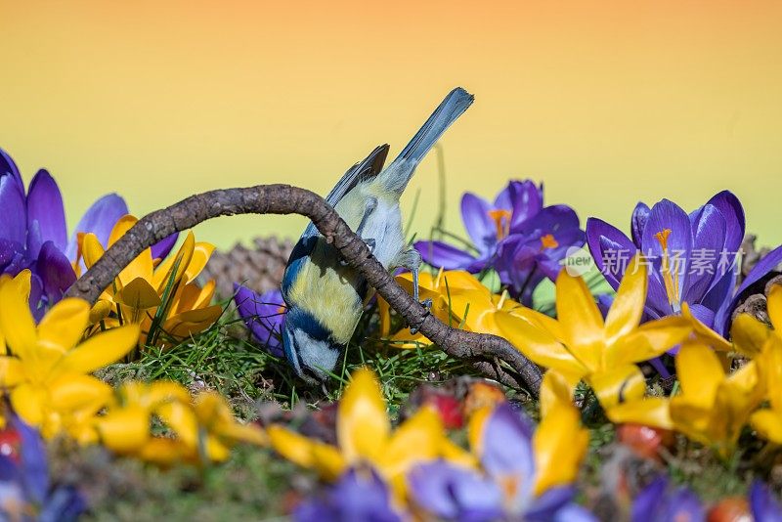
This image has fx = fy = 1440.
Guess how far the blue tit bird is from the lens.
Approximately 56.8 cm.
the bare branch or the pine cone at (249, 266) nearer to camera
The bare branch.
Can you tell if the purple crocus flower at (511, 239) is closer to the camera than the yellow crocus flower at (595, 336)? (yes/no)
No.
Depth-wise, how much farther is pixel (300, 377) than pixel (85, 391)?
Approximately 11.7 cm.
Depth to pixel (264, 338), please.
Approximately 57.2 cm.
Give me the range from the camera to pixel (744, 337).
Approximately 44.0 cm.
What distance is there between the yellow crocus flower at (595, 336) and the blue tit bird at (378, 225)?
Approximately 14.4 cm.
